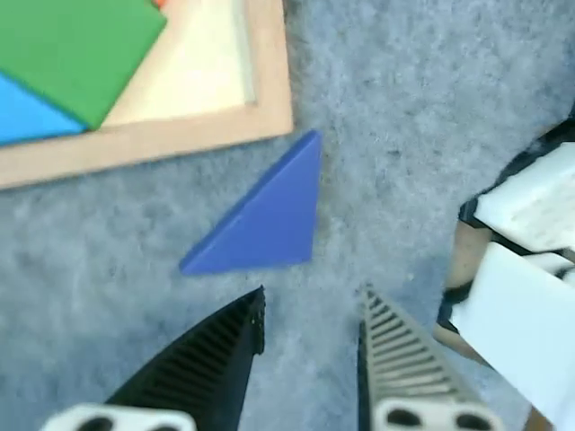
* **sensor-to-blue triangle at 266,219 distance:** 5.6 inches
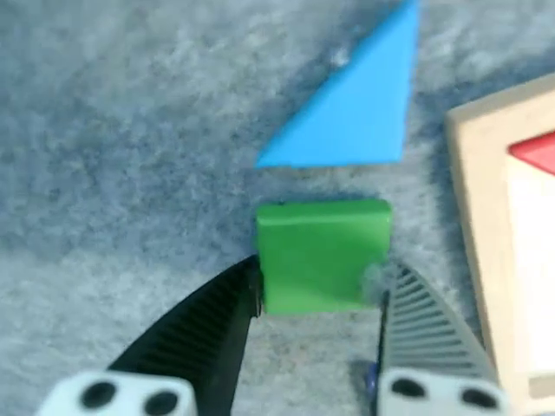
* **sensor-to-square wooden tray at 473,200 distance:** 3.8 inches
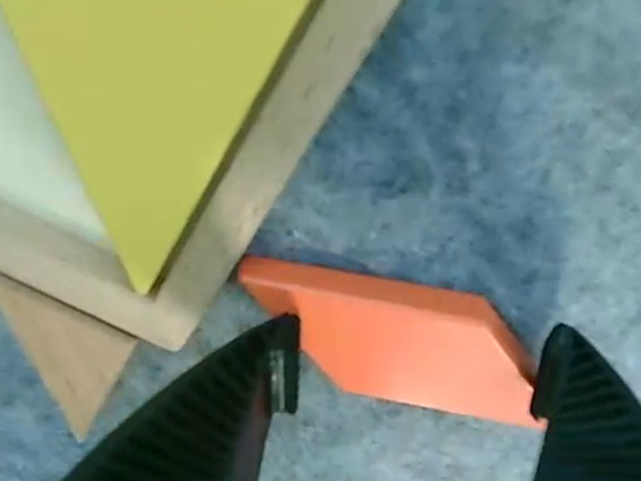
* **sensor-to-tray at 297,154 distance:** 3.8 inches
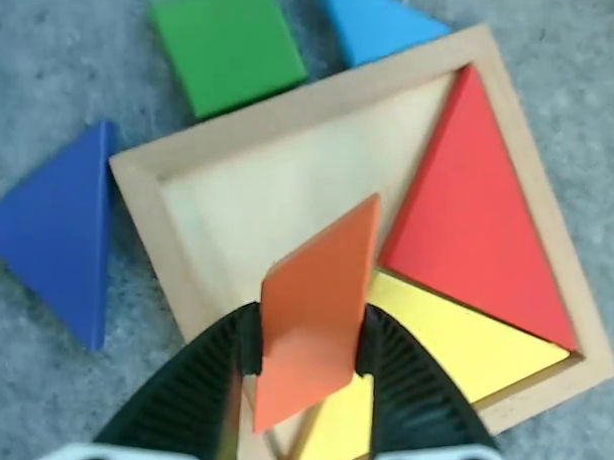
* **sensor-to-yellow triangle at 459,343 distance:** 5.5 inches
